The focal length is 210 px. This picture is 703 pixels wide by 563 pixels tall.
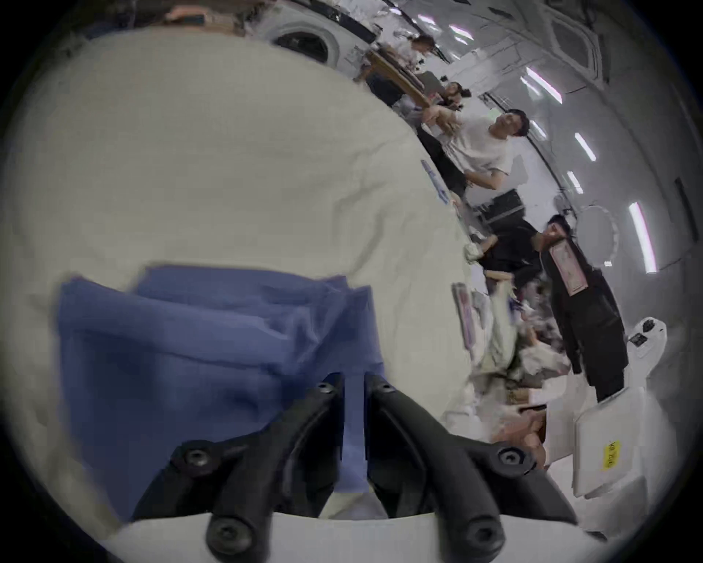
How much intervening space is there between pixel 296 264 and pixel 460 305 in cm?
39.7

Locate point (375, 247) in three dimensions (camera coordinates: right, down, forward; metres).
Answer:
(0.032, -0.046, 0.273)

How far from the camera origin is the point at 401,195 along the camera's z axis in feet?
1.258

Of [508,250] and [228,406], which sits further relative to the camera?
[508,250]

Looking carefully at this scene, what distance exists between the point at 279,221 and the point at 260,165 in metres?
0.070

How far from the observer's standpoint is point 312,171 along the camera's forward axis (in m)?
0.231

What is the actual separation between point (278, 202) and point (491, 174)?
1.521 metres

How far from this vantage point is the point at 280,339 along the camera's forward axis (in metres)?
0.148

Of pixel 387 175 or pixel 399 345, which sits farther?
pixel 387 175

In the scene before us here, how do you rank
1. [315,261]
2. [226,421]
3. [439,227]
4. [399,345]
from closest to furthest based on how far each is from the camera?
[226,421] → [315,261] → [399,345] → [439,227]

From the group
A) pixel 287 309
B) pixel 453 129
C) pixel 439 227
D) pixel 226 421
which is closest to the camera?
pixel 226 421

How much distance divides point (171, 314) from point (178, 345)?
2.0cm

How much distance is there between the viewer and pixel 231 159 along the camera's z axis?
0.159 metres

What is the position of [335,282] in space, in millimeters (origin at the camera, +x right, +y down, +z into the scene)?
(-16, 1, 203)

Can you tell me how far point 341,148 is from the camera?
0.966 feet

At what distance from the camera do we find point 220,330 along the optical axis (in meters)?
0.120

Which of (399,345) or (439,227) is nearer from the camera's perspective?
(399,345)

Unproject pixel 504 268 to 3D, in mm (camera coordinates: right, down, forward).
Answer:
(1047, -94, 1185)

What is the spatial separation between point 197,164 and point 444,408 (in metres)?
0.474

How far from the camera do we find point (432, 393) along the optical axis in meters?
0.286

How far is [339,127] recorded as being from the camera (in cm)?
31.9

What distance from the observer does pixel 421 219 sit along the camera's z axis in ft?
1.371

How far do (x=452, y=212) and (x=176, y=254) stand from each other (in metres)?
0.784
